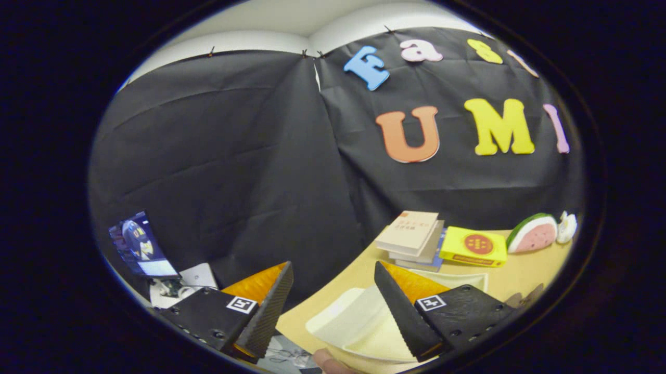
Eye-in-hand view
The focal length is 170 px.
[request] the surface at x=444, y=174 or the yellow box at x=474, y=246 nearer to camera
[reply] yellow box at x=474, y=246
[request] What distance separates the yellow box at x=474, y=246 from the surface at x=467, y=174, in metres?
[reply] 0.419
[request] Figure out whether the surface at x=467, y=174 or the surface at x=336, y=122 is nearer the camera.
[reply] surface at x=467, y=174
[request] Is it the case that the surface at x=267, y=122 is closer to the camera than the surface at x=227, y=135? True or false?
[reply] False.
